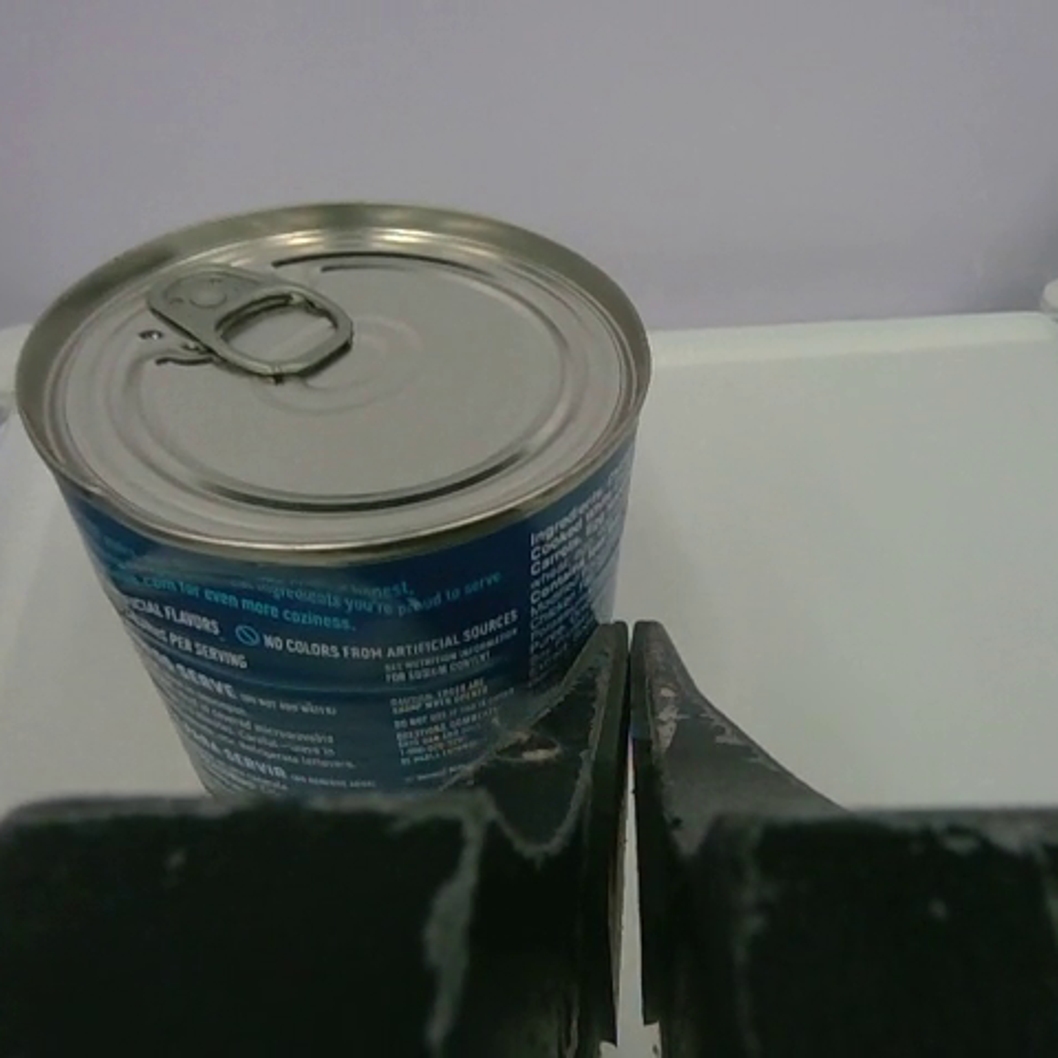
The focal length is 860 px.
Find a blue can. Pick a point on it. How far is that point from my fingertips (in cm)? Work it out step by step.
Where the fingertips would meet: at (627, 639), depth ≈ 14.9 cm
Blue can: at (331, 430), depth ≈ 11.4 cm
Ahead = object depth − fingertip depth = 11.4 − 14.9 = -3.5 cm
Right of the fingertips ≈ -3.9 cm
Down from the fingertips ≈ -3.2 cm
Straight-line distance = √(ahead² + right² + down²) = √((-3.5)² + (-3.9)² + (-3.2)²) = 6.1 cm
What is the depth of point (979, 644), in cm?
23.3
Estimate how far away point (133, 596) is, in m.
0.112
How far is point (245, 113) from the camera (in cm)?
26.8
